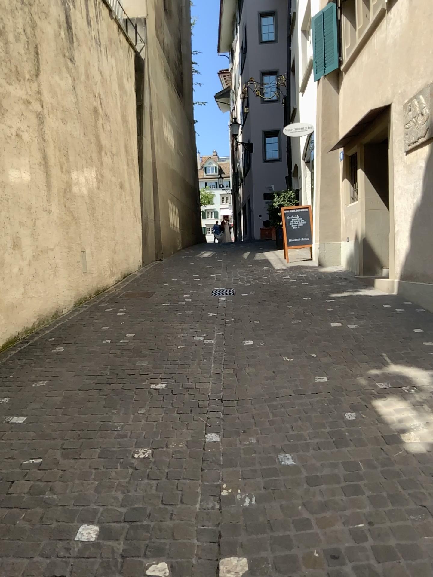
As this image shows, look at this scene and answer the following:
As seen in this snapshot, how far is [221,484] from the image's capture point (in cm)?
246

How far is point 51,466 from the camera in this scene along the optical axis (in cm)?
264

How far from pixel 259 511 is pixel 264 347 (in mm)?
2363

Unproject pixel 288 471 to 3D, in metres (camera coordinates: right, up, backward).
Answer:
(0.38, -0.98, -2.54)

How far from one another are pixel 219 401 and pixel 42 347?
2.20 m

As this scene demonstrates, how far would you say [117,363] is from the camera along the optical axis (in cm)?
422

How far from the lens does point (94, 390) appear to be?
12.0ft

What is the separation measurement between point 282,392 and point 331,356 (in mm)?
868

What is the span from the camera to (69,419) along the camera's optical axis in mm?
3184

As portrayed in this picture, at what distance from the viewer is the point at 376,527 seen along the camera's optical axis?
207 centimetres

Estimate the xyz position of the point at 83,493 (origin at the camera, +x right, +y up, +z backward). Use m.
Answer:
(-0.67, -1.04, -2.40)

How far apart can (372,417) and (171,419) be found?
1.30m

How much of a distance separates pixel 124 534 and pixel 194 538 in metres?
0.31

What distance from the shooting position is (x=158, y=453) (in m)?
2.76

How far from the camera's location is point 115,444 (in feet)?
9.39

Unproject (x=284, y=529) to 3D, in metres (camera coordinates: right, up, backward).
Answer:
(0.29, -1.07, -2.11)

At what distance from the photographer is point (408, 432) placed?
9.25 ft
